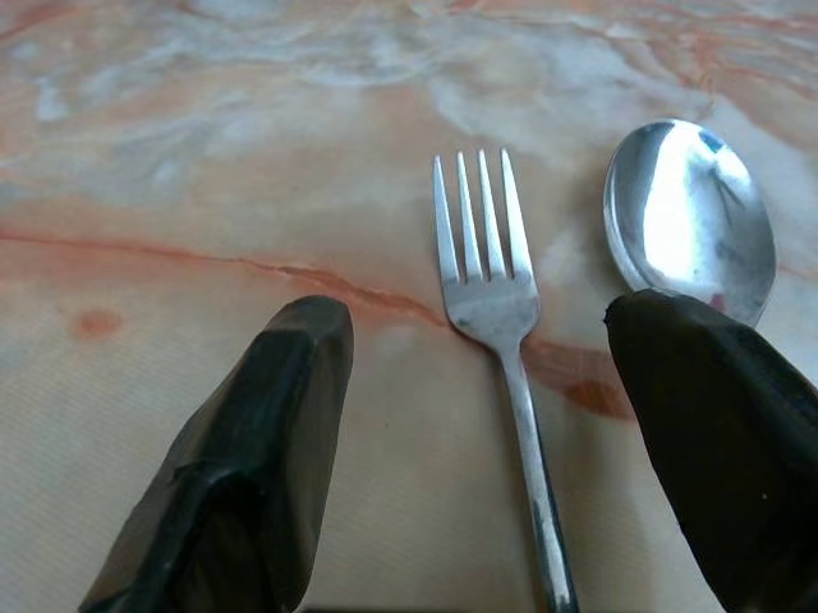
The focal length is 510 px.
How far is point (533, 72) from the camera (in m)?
0.185
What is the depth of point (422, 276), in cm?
13.5
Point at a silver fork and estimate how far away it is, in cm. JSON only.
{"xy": [491, 289], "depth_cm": 12.9}
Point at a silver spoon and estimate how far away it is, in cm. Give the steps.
Location: (690, 211)
Endpoints: (605, 188), (773, 240)
Apparent span = √((773 − 605)² + (240 − 188)²) = 176 px
Actual span ≈ 4.0 cm
Depth = focal length × actual span ÷ apparent span = 510 × 4.0 ÷ 176 = 11.6 cm
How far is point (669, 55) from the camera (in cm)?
18.8
